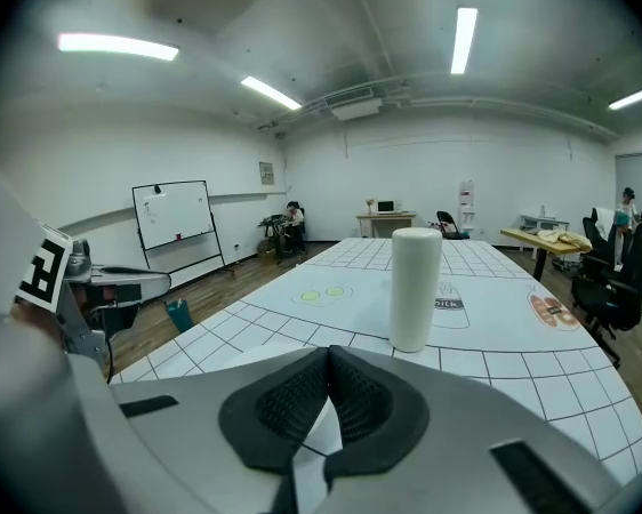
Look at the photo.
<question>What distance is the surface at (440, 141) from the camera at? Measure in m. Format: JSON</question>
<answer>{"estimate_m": 2.53}</answer>
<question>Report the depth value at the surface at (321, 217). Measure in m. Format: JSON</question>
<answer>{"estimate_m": 4.30}</answer>
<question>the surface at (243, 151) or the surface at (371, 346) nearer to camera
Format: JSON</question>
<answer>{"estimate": "surface at (371, 346)"}</answer>
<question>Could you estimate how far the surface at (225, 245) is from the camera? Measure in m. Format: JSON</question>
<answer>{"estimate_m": 3.25}</answer>
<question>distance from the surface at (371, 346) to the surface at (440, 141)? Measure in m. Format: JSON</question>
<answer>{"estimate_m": 3.97}</answer>
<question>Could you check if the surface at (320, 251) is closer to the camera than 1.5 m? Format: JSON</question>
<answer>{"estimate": false}</answer>
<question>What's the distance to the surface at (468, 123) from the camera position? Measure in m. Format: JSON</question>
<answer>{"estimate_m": 2.13}</answer>
